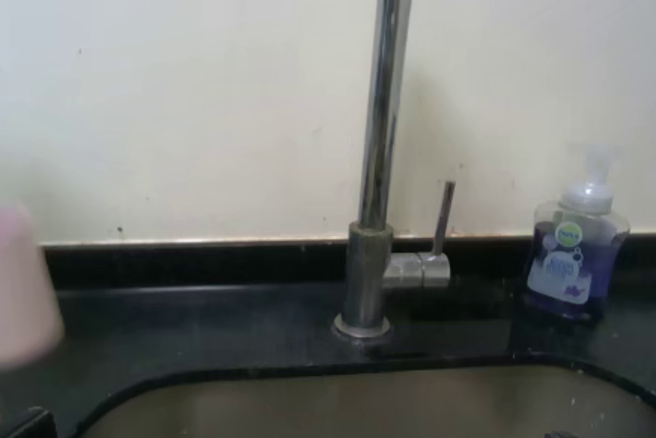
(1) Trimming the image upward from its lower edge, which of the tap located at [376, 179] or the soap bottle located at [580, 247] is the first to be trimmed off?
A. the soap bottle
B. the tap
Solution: A
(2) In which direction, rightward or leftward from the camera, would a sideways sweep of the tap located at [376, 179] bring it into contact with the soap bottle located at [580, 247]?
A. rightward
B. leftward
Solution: A
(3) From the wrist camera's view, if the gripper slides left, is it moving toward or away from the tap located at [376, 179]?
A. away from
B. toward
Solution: A
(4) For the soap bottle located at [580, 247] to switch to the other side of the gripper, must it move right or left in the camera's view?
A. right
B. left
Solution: B
